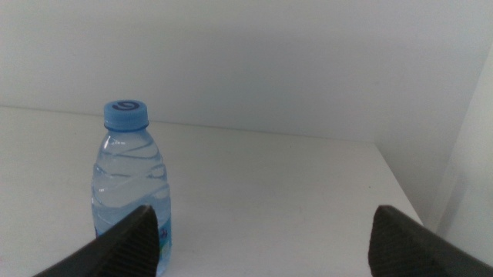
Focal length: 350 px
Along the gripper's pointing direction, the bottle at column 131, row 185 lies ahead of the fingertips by 14 centimeters.
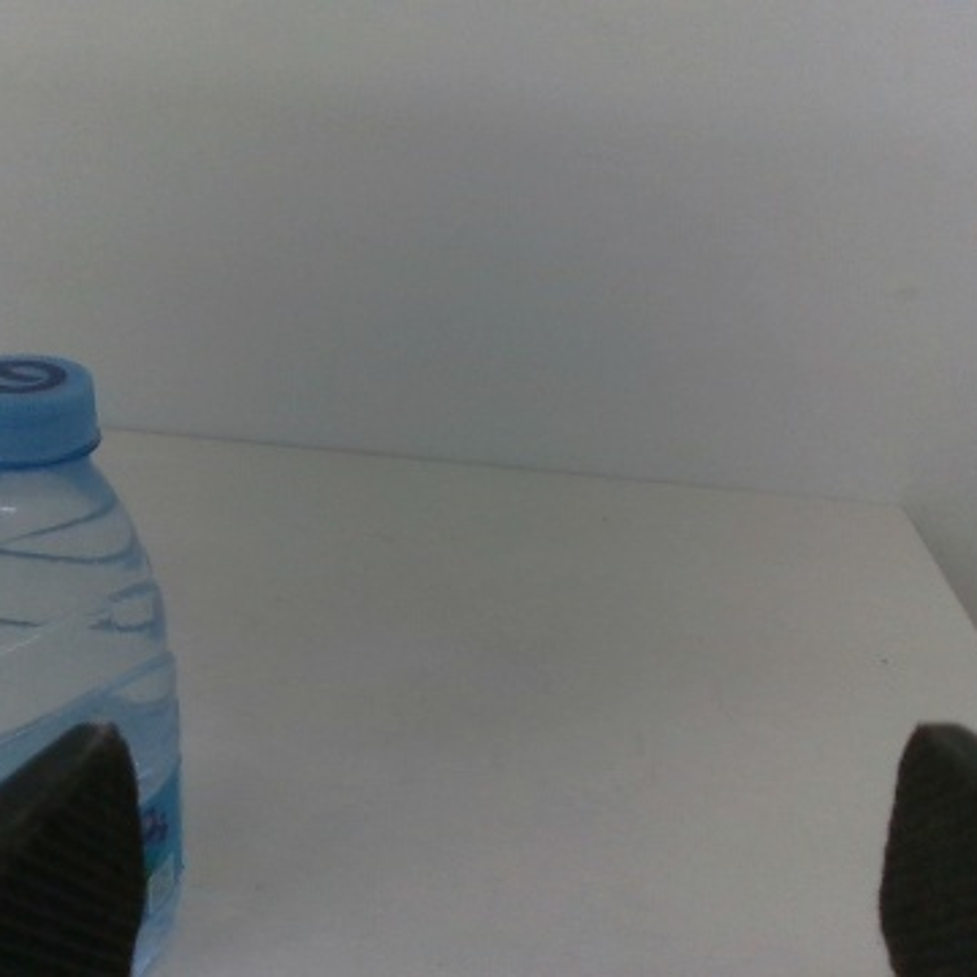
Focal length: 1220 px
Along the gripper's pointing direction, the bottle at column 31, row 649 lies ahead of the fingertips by 14 centimeters.
